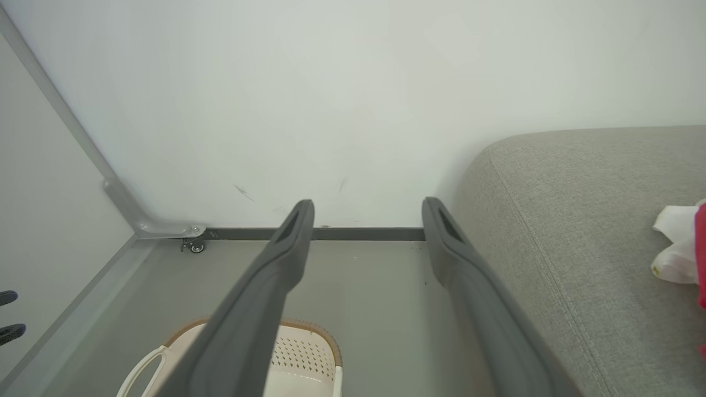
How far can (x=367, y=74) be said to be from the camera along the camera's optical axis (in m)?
0.467

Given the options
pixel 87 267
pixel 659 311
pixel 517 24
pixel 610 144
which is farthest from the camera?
pixel 87 267

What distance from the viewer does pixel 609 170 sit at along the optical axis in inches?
11.69

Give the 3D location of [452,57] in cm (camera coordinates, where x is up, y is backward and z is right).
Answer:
(21.5, -43.0, 15.4)

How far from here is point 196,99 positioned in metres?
0.539

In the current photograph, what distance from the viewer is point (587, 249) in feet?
0.789

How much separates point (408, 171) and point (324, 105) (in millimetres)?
220

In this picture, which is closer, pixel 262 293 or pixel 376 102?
pixel 262 293

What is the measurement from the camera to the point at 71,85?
549 mm

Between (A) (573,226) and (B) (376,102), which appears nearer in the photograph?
(A) (573,226)

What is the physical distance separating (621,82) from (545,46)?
0.470 ft

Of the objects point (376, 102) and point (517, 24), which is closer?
point (517, 24)

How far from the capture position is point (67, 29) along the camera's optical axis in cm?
47.7

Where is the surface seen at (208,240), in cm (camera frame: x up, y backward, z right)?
(-14.1, -80.7, -43.5)

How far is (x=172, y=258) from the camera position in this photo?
0.767 metres

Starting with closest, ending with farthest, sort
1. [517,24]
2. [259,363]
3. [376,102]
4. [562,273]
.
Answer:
[259,363], [562,273], [517,24], [376,102]

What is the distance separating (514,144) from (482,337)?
41.1cm

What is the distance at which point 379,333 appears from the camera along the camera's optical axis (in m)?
0.543

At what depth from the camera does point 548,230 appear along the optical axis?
273mm

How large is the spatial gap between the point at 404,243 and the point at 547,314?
0.483 meters

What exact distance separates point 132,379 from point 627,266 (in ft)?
1.914

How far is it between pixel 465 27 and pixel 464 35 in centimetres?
1.1

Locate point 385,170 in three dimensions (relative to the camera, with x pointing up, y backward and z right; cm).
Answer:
(4.9, -58.8, 6.7)
